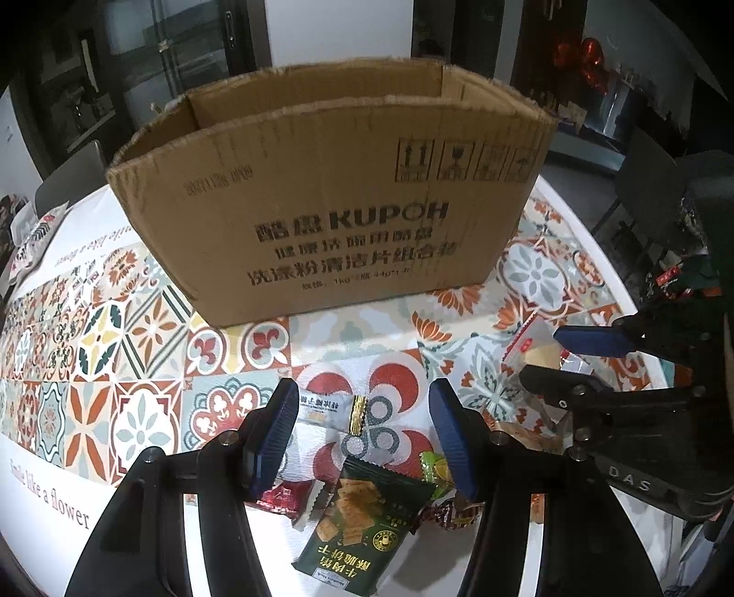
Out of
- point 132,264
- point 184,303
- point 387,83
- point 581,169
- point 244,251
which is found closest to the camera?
point 244,251

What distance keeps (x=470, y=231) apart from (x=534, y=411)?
13.7 cm

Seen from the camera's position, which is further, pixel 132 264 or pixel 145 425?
pixel 132 264

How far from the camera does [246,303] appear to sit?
183 mm

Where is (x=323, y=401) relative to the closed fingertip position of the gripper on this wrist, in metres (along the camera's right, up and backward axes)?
(-0.025, -0.021, -0.039)

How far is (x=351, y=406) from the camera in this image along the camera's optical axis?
173 millimetres

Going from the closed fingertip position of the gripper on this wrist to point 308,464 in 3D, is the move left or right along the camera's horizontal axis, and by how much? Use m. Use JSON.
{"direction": "left", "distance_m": 0.034}

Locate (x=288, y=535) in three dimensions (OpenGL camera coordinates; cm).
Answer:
(-4.7, -14.0, -13.2)

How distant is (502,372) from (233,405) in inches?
7.71

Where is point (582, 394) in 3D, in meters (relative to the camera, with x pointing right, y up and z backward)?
(0.101, -0.038, -0.097)

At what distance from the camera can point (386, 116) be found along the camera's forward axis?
9.3 centimetres

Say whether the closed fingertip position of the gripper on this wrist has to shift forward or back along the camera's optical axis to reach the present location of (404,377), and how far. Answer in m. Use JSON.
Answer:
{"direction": "forward", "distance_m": 0.058}

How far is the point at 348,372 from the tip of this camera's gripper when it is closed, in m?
0.062

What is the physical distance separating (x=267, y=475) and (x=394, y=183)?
0.427 feet

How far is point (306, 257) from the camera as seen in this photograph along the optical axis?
0.517 feet

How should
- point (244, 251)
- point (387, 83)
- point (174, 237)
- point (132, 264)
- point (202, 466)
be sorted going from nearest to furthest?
point (202, 466) → point (174, 237) → point (244, 251) → point (387, 83) → point (132, 264)

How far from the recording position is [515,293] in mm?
225

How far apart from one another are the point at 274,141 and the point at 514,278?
0.747 feet

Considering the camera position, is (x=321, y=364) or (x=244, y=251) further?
(x=321, y=364)

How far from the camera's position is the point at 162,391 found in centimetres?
17.8

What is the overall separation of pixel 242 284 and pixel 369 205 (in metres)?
0.092

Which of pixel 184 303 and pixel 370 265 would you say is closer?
pixel 370 265

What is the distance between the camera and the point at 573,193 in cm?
162.9

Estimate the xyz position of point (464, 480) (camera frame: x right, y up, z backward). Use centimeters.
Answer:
(3.0, -5.0, -6.9)

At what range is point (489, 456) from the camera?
0.231 feet

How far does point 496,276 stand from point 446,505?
7.56 inches

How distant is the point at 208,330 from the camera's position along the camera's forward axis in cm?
20.6
